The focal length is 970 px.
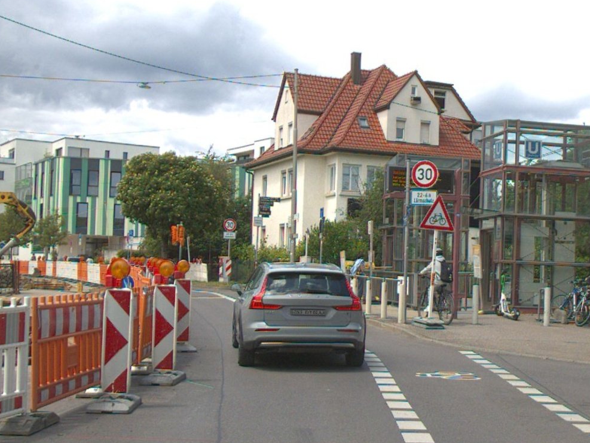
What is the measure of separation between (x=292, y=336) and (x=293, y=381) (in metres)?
0.75

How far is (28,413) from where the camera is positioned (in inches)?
336

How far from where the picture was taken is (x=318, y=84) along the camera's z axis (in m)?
61.0

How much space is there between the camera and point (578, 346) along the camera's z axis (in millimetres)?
17900

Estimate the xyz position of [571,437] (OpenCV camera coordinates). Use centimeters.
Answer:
(250, 186, 856)

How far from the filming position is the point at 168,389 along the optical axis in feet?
38.8

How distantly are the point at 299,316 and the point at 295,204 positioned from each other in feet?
143

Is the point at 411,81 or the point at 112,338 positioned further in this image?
the point at 411,81

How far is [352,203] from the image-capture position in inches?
1836

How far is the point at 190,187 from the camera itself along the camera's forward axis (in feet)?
184

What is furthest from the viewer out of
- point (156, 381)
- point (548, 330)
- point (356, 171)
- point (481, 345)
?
point (356, 171)

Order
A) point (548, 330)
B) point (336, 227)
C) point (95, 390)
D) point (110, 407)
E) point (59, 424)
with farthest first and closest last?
point (336, 227)
point (548, 330)
point (95, 390)
point (110, 407)
point (59, 424)

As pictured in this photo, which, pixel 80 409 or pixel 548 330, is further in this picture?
pixel 548 330

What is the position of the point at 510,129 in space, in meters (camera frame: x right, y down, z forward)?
(5.74, -2.34, 25.39)

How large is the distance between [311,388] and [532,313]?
14418 millimetres

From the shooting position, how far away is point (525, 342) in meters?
18.3

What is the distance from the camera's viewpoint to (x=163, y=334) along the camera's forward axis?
40.4 ft

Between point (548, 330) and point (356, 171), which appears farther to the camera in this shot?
point (356, 171)

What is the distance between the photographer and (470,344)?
17996 mm

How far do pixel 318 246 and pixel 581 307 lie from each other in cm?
2317

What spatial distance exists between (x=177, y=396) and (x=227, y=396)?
662mm

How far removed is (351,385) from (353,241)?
32619 millimetres

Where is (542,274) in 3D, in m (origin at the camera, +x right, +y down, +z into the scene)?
(6.65, 1.35, 25.54)
